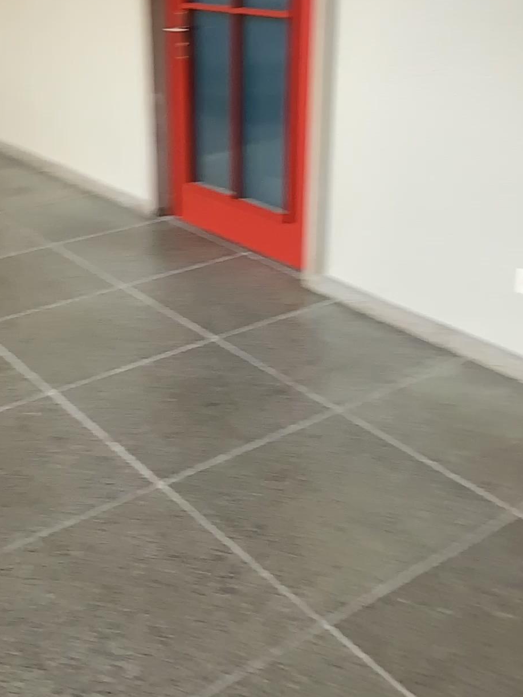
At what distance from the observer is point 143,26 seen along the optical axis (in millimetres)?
4544

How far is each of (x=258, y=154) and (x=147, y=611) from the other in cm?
253

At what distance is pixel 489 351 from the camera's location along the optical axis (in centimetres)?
329

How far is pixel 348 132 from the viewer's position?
358 cm

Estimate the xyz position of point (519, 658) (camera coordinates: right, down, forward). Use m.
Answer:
(0.55, 0.66, 2.04)

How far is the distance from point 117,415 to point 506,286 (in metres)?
1.39

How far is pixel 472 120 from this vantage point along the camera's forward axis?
3094 millimetres

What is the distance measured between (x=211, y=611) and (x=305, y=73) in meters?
2.38

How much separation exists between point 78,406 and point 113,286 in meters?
1.06

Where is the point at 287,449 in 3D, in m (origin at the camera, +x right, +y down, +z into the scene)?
(0.08, 0.30, 2.77)

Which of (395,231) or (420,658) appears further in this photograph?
(395,231)

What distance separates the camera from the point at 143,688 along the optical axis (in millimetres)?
1932

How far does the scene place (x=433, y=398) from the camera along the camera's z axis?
10.1 feet

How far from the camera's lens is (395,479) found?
104 inches

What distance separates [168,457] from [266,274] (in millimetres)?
1546

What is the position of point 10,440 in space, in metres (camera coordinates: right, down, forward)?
(-0.77, 0.28, 2.78)

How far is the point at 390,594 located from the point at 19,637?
33.6 inches

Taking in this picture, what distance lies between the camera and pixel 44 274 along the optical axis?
13.3ft

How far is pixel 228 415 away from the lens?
2.95 metres
